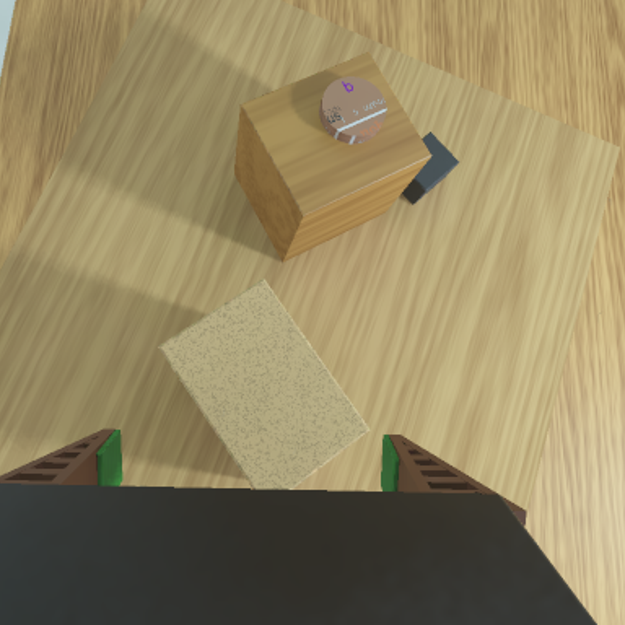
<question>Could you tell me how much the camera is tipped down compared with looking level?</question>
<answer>74 degrees</answer>
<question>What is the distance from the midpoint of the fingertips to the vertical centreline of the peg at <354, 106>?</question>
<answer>15 centimetres</answer>
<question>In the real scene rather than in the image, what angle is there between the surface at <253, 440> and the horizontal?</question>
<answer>0 degrees</answer>
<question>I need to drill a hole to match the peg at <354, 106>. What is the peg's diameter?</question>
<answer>3 centimetres</answer>
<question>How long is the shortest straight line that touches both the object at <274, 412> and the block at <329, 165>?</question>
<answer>4 centimetres</answer>
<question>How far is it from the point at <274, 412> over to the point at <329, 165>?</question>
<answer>11 centimetres</answer>
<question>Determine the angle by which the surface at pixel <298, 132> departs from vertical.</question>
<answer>90 degrees</answer>
